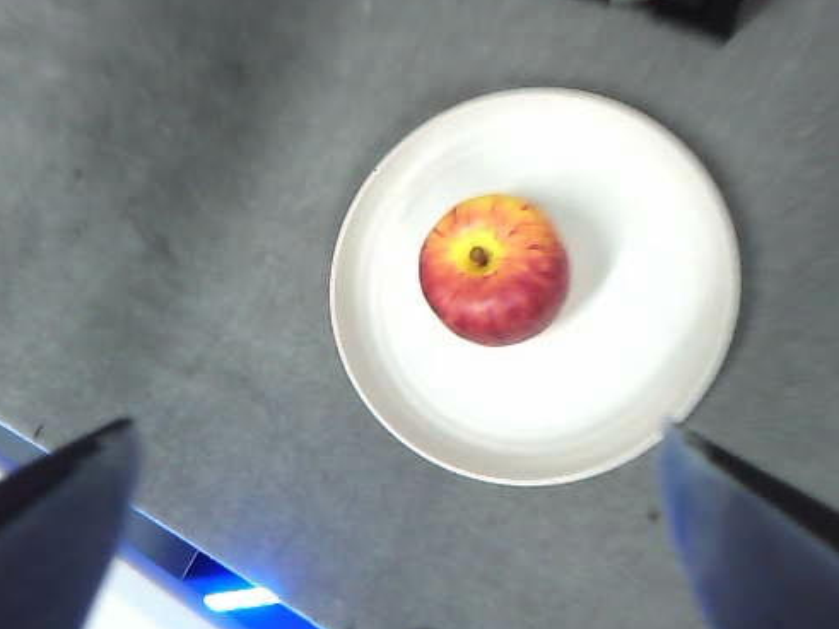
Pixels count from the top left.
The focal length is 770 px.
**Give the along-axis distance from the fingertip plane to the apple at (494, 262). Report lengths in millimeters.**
220 millimeters.

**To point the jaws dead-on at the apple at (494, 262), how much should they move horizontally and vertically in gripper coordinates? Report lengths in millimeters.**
Right by 37 millimeters, then down by 44 millimeters.

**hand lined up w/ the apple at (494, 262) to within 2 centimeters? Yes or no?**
No.

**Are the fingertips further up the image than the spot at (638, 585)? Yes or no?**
Yes.

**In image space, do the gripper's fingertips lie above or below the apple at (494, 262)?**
Below.

